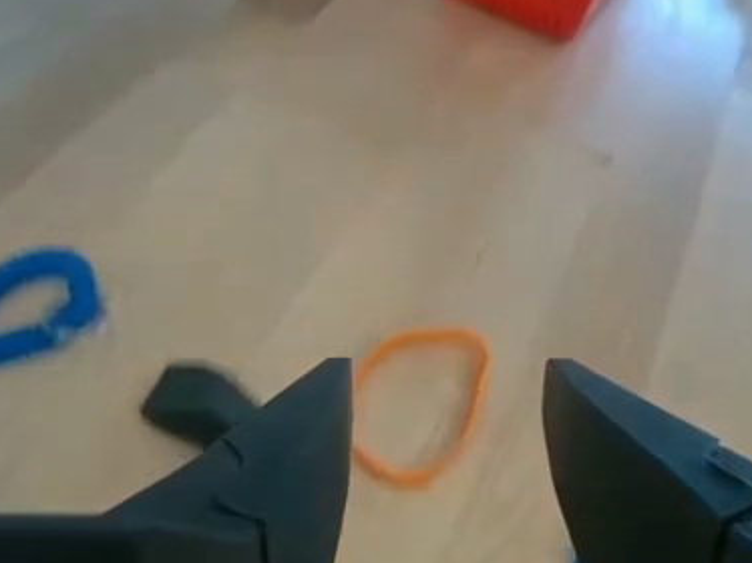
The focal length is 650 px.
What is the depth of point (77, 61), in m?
0.34
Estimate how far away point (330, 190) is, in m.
0.30
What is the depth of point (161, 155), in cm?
30.7
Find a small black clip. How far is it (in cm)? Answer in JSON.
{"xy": [190, 397], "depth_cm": 22.2}
